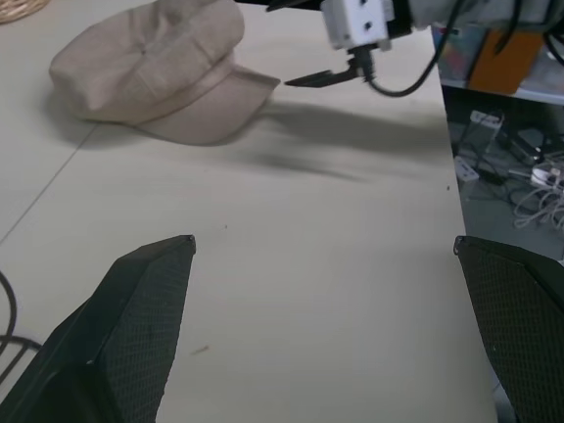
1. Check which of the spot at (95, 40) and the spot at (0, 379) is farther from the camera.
the spot at (95, 40)
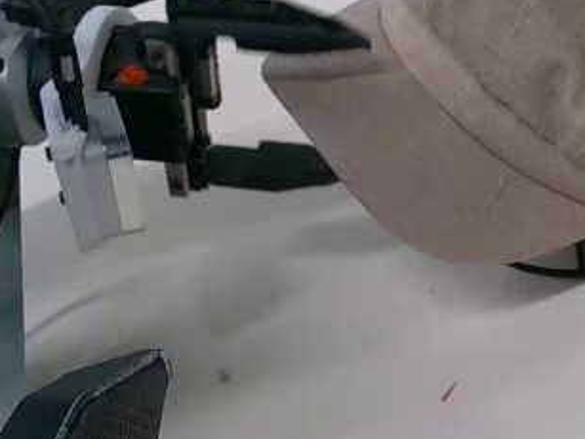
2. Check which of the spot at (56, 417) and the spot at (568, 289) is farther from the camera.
the spot at (568, 289)
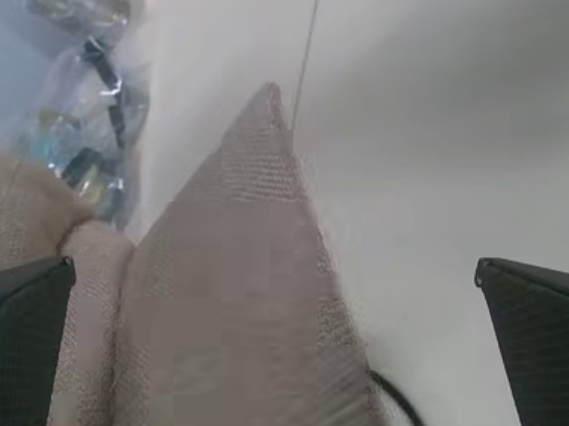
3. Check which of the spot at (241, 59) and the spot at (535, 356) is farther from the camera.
the spot at (241, 59)
